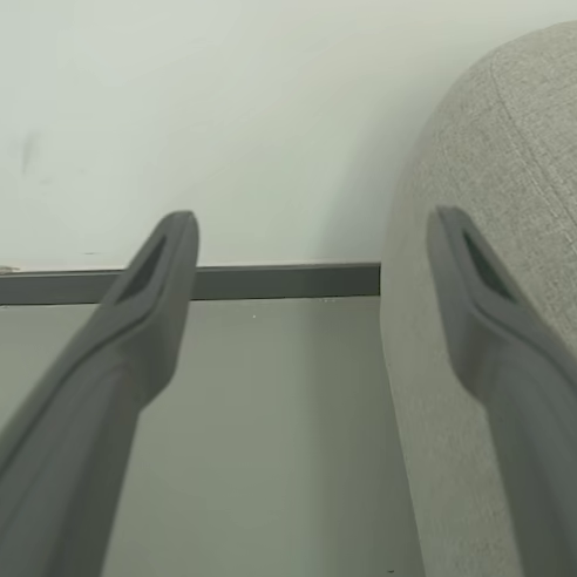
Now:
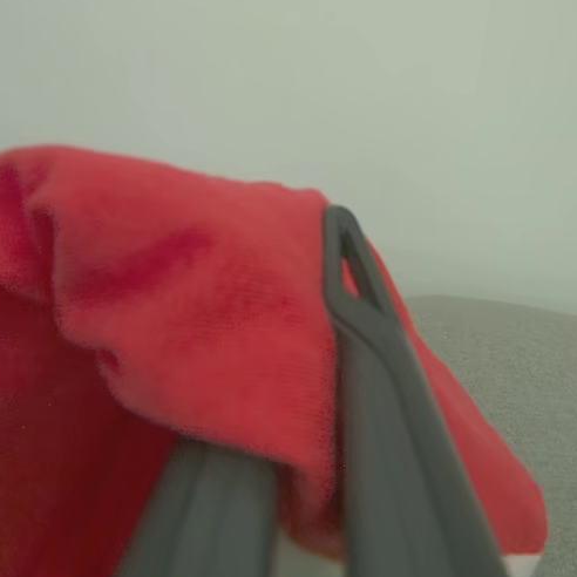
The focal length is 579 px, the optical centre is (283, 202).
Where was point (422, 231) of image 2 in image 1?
out of view
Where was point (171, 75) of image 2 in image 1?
out of view
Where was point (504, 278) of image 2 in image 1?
out of view
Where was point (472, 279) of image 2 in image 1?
out of view
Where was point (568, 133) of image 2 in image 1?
out of view
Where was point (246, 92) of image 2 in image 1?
out of view
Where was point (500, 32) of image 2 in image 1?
out of view
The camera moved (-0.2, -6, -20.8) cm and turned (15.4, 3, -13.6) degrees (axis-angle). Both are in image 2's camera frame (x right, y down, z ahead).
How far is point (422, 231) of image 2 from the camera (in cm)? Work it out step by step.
In image 1: out of view, so can't triangulate
Depth ≈ 58.5 cm
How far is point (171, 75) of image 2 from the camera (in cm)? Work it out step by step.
In image 1: out of view, so can't triangulate
Depth ≈ 54.2 cm
